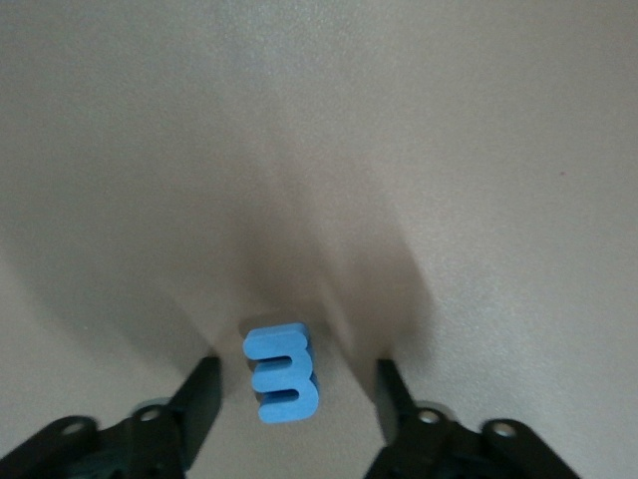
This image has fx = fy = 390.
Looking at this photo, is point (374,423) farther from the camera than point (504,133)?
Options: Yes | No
Yes
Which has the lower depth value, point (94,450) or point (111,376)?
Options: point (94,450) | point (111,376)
point (94,450)
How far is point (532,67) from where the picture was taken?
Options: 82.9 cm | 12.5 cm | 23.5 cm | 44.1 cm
12.5 cm
